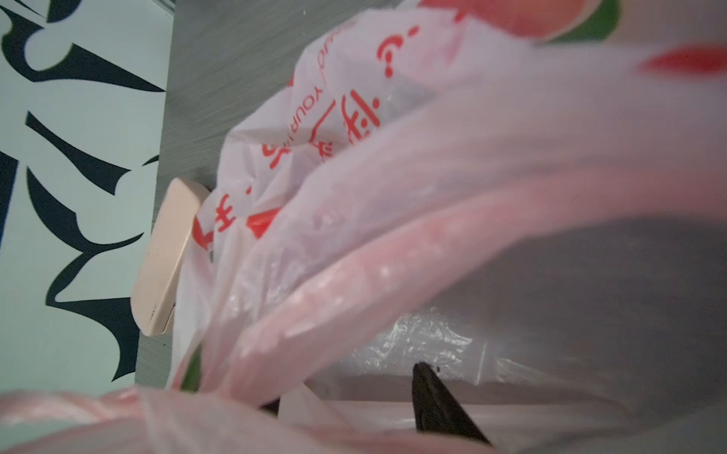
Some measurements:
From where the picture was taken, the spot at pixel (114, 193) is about 15.3 in away.
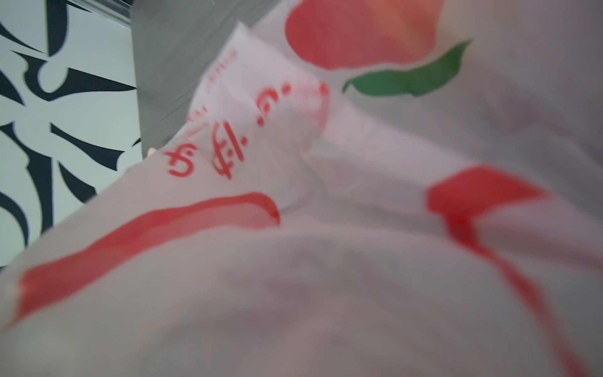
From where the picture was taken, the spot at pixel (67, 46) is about 16.1 in away.
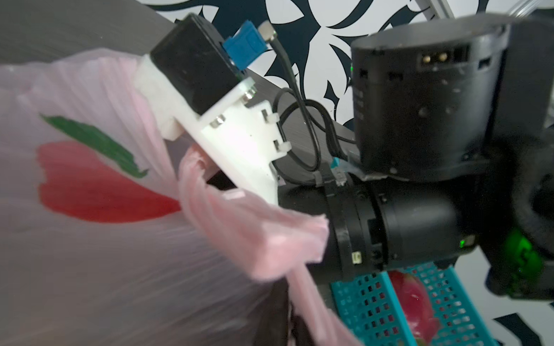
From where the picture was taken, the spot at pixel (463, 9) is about 24.8 in away.
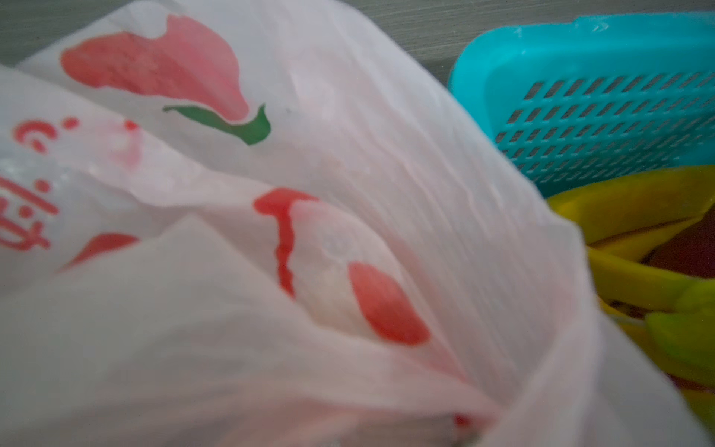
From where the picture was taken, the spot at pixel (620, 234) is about 6.4 in away.
